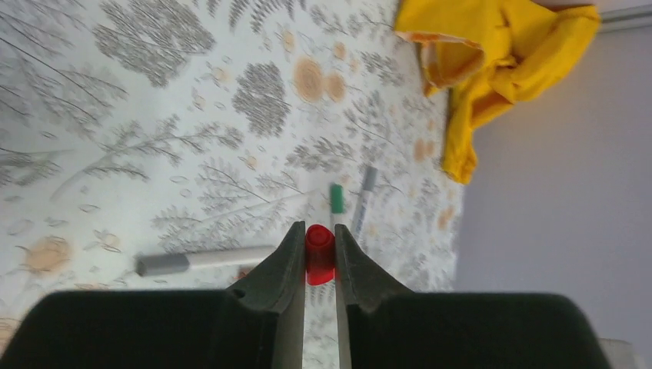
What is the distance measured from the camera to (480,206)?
0.749 meters

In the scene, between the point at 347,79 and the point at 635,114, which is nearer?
the point at 347,79

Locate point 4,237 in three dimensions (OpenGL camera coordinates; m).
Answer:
(-0.164, -0.025, -0.166)

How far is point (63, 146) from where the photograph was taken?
179 millimetres

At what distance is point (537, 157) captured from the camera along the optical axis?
67.2cm

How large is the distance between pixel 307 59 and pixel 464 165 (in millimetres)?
398

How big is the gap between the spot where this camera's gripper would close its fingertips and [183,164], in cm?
13.5

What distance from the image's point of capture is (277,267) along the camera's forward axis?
0.301 feet

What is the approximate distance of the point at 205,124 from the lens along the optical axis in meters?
0.242

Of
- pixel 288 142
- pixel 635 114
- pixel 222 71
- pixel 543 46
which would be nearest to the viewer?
pixel 222 71

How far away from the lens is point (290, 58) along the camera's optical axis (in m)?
0.296

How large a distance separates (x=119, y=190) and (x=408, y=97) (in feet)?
1.268

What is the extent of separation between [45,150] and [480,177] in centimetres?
75.7

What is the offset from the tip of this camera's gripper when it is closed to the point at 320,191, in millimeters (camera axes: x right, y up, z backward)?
(-6, 15, -200)

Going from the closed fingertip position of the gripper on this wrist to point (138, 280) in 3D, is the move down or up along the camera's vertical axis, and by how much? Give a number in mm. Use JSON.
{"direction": "down", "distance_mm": 43}

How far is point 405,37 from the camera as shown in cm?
42.5

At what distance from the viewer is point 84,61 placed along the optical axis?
7.15 inches

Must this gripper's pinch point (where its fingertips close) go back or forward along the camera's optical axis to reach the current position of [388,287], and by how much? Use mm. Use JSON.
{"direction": "back", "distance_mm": 71}

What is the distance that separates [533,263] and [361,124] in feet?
1.775

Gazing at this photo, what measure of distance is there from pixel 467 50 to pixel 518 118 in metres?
0.328

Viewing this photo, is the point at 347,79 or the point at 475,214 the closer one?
the point at 347,79

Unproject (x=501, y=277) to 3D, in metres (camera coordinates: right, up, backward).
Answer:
(0.385, -0.197, -0.727)

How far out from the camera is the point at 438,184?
23.50 inches

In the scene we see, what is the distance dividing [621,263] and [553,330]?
2.532 ft

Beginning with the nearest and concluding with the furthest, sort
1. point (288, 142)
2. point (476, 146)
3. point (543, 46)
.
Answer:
point (288, 142)
point (543, 46)
point (476, 146)

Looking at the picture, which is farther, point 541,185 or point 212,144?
point 541,185

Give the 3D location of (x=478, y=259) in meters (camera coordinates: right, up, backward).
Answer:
(0.347, -0.164, -0.756)
